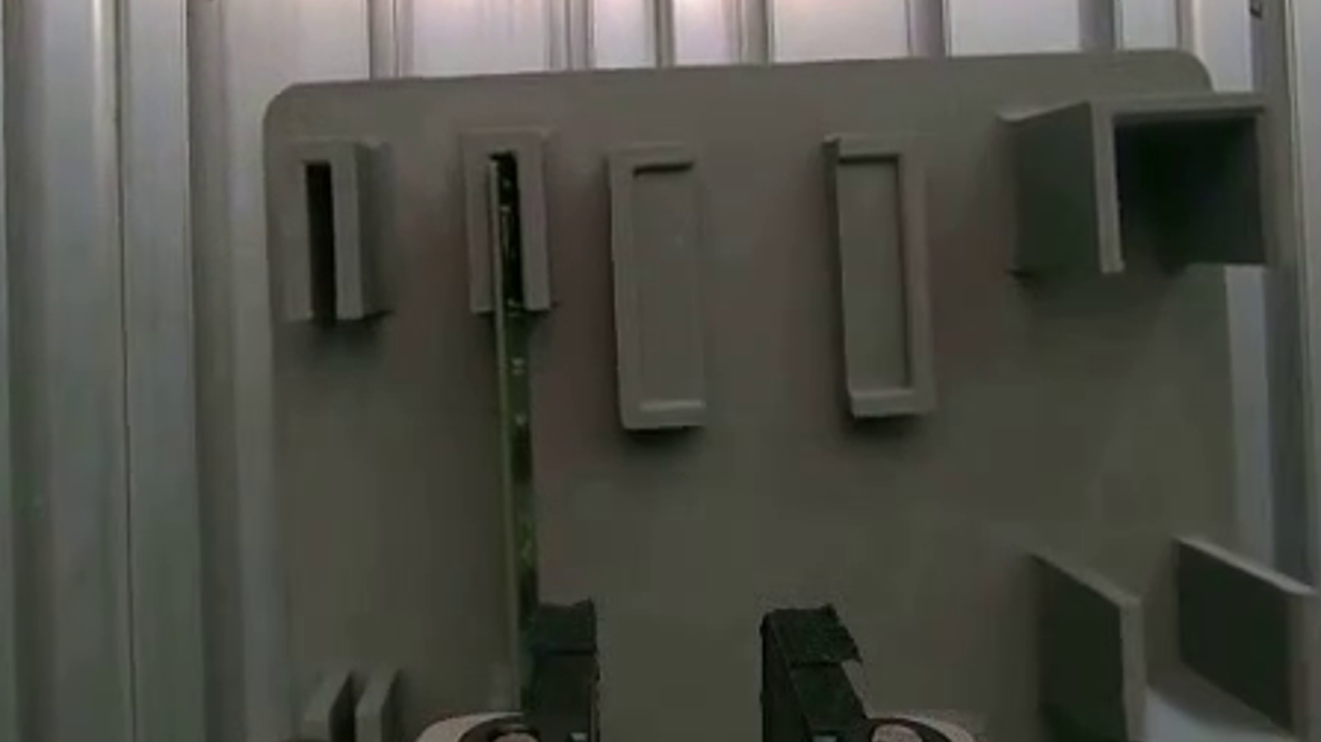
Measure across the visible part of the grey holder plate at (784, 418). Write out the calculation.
Physical size ≈ 20.4 cm
Edge pixels: (289, 498), (1228, 462)
Size in the image = √((1228 - 289)² + (498 - 462)²) = 940 px
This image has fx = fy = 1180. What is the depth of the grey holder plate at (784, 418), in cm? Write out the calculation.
Depth = focal length × physical size / size in the image = 1180 × 20.4 / 940 = 25.6 cm
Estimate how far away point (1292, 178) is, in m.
0.266
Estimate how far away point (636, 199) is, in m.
0.243
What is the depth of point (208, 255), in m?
0.257
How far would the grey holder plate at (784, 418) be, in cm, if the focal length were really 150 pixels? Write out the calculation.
Depth = focal length × physical size / size in the image = 150 × 20.4 / 940 = 3.3 cm
